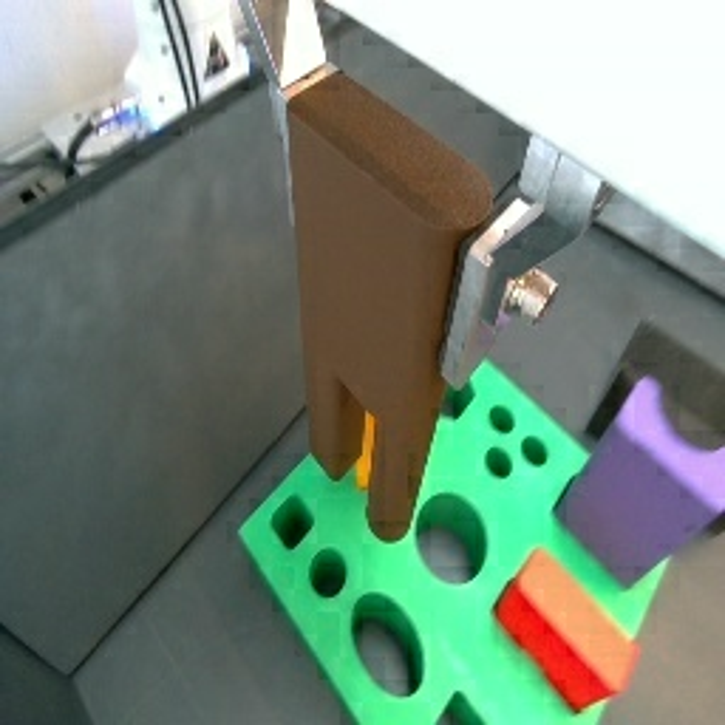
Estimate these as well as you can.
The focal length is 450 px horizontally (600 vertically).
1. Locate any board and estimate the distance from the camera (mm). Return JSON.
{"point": [312, 553], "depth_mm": 317}
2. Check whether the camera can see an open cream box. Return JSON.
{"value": false}
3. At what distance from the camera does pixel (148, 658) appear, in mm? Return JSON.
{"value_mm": 329}
